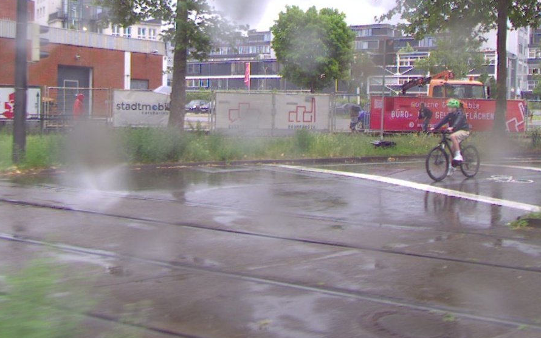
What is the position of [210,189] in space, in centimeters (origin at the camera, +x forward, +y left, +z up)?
(1582, 161, -51)

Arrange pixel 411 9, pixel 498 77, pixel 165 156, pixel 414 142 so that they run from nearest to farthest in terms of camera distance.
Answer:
1. pixel 165 156
2. pixel 414 142
3. pixel 498 77
4. pixel 411 9

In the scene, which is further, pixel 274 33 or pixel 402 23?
pixel 274 33

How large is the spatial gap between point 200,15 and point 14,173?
23.7 feet

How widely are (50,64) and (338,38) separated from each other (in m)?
23.8

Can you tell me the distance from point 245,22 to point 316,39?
31.8m

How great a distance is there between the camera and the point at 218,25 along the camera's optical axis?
1733cm

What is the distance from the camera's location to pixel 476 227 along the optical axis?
25.5ft

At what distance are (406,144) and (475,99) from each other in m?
9.61

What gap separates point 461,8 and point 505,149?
7475mm

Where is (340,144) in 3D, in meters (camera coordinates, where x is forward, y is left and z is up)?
(18.22, -2.07, 0.75)

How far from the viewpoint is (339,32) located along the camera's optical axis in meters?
46.7

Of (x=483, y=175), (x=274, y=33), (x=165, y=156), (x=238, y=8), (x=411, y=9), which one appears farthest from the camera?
(x=274, y=33)

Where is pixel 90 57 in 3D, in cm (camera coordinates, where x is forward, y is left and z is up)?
(3272, 1018, 605)

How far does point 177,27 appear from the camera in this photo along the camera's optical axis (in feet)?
55.4

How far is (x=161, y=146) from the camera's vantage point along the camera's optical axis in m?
14.2

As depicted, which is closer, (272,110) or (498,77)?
(498,77)

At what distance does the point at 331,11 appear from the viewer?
161ft

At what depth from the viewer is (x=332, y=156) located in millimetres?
17224

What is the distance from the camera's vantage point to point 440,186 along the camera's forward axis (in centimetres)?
1126

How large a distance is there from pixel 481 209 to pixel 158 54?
103 ft

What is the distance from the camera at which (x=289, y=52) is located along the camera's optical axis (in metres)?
46.5

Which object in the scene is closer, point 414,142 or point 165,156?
point 165,156
